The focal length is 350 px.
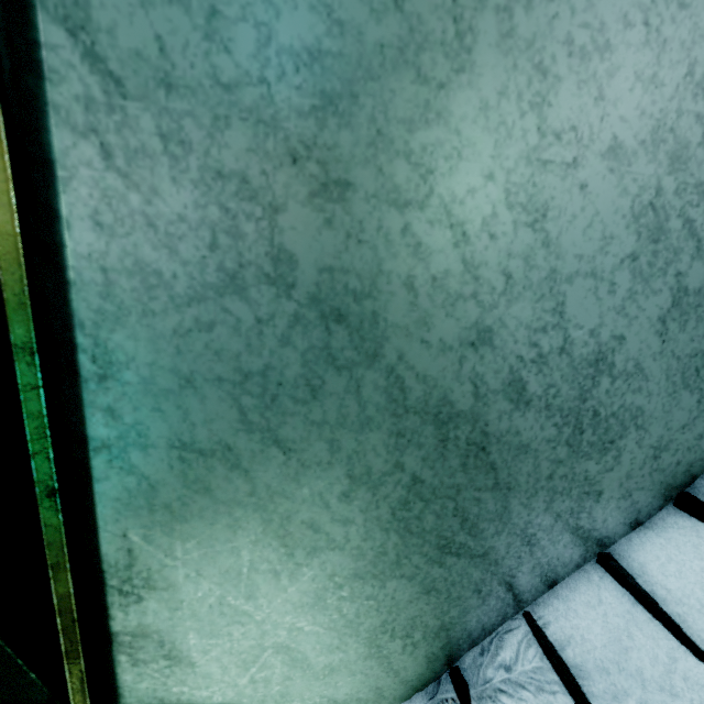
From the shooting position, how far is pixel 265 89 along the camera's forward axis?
0.47 m

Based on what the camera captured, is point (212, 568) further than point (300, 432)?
Yes

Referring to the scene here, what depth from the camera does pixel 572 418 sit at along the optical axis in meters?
0.68

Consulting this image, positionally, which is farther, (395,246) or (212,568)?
(212,568)

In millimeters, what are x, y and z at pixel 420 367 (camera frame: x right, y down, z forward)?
(119, 28, 612)

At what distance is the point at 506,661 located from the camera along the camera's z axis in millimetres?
758

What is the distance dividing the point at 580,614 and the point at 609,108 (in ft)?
3.10

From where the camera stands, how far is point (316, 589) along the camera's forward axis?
0.71 m

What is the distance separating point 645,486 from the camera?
0.76 metres

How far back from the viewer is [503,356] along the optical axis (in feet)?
2.06

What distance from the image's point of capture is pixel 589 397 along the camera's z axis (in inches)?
26.6

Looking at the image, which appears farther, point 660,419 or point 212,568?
point 660,419

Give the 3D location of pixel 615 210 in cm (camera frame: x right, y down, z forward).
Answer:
(44, -24, 59)

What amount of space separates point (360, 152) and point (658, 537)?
96cm

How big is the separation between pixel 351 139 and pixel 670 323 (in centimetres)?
67

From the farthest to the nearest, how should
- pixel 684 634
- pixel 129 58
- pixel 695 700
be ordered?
pixel 684 634, pixel 695 700, pixel 129 58

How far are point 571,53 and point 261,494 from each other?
85cm

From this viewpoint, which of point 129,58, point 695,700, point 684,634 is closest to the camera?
point 129,58

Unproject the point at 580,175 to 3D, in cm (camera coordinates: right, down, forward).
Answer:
(37, -28, 56)

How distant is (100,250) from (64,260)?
0.05 metres

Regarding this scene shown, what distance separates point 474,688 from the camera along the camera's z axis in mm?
765

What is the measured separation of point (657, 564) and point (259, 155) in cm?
105

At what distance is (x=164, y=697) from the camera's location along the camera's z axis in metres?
0.72
